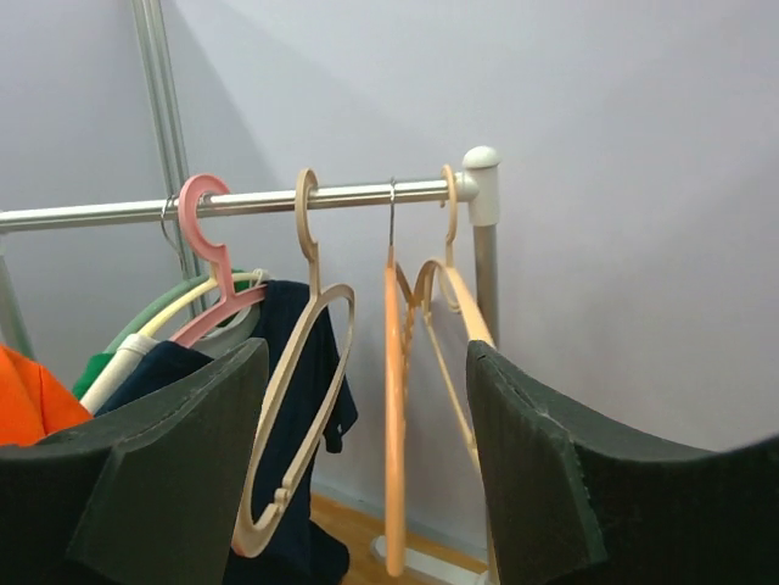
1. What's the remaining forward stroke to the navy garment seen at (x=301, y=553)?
2.4cm in the pointing direction.
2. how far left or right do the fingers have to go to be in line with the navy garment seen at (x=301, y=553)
Estimate: 8.0cm left.
